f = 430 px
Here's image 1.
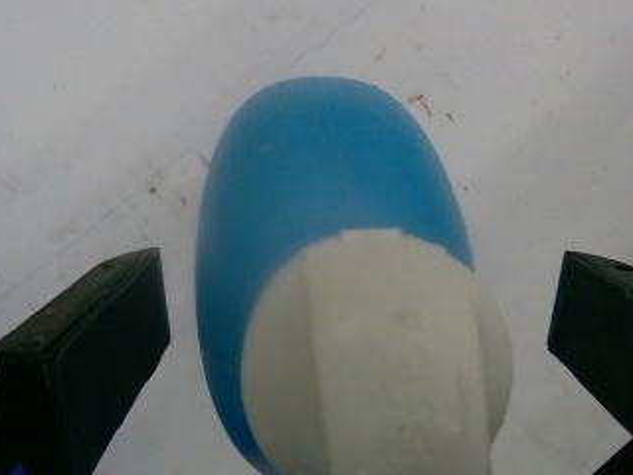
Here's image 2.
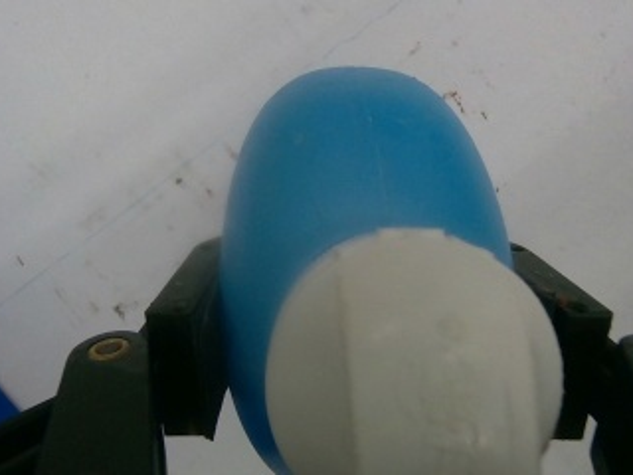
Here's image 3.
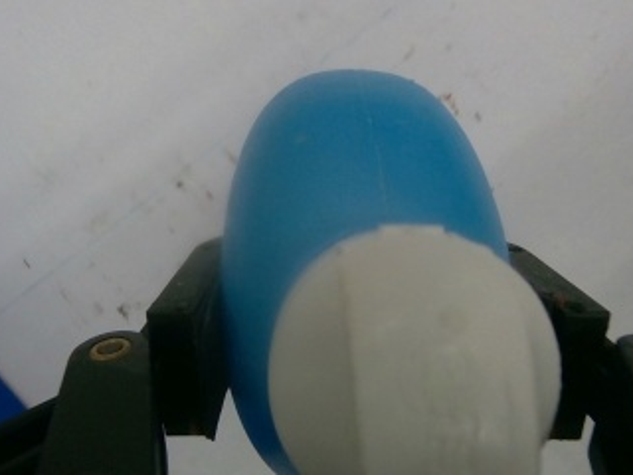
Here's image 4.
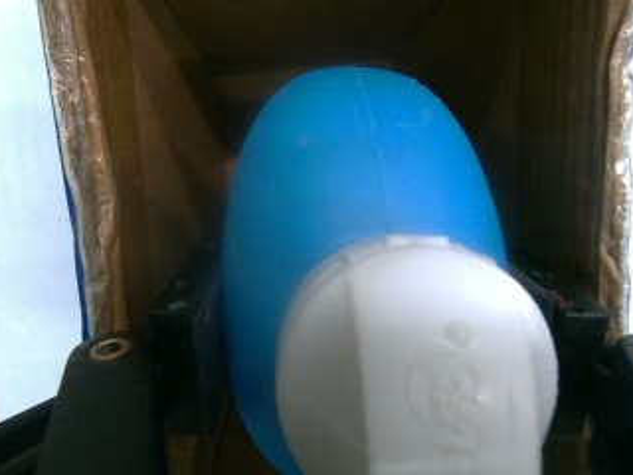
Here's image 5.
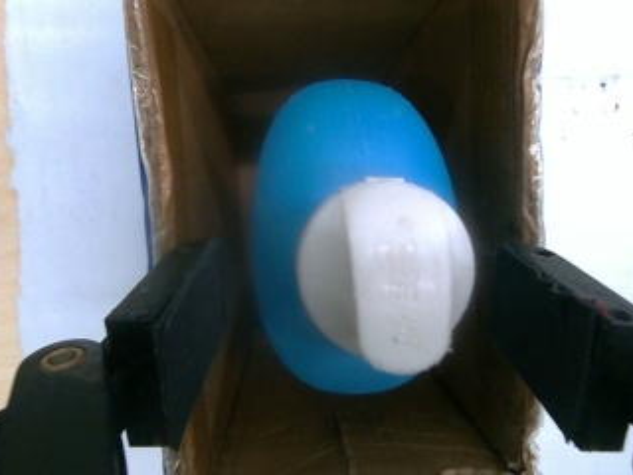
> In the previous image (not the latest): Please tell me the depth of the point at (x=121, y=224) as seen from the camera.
That's 3.2 in.
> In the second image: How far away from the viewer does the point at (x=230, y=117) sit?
Maybe 9.0 in.
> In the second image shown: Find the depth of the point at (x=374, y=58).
I'd say 9.1 in.
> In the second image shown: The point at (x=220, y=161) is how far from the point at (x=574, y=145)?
Close to 7.7 in.
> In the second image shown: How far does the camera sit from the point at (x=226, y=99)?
About 8.9 in from the camera.
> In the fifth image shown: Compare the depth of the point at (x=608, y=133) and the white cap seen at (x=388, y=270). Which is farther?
the point at (x=608, y=133)
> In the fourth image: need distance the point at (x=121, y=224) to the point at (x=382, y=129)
I get 2.0 in.
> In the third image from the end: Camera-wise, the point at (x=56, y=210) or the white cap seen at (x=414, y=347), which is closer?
The white cap seen at (x=414, y=347), I think.
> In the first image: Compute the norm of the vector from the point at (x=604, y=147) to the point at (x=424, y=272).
They're about 10.4 in apart.
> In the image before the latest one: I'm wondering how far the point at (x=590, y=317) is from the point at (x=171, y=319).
Roughly 2.6 in.
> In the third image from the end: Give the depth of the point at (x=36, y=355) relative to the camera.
The camera is 9.2 in from the point at (x=36, y=355).
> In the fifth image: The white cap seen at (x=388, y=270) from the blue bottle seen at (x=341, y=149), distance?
I get 1.4 in.
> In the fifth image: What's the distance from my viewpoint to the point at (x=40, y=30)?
10.3 in from the camera.
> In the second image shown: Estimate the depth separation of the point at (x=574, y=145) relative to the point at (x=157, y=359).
Estimated 6.5 in.
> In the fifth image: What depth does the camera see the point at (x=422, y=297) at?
Estimated at 2.8 in.
